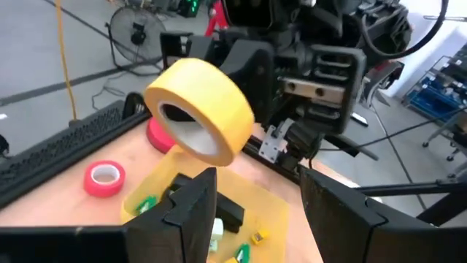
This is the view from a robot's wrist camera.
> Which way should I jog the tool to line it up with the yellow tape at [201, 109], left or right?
left
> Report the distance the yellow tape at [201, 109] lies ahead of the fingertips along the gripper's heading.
around 12 mm
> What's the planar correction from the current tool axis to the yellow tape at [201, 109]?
left 26 mm and up 28 mm
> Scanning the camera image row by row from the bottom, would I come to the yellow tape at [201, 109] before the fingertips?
no
